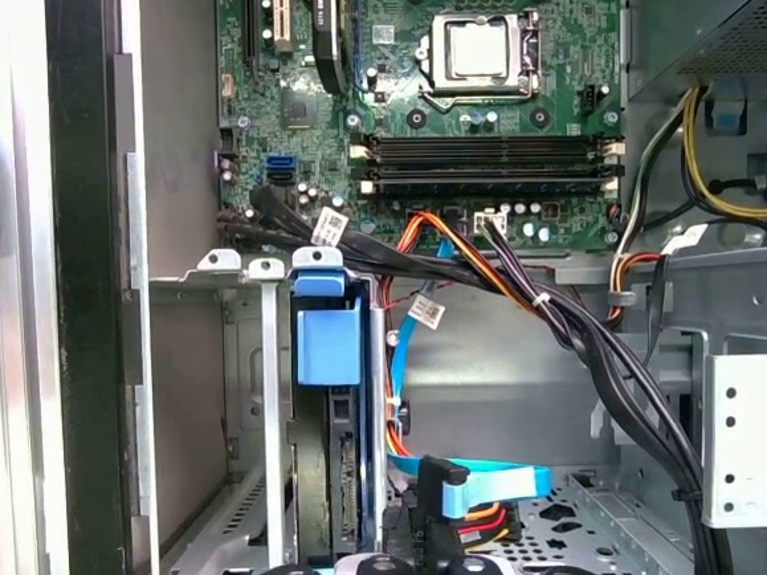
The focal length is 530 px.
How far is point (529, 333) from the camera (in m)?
0.340
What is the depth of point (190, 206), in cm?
26.1
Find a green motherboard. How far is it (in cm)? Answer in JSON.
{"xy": [276, 107], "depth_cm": 31.5}
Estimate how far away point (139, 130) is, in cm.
16.9
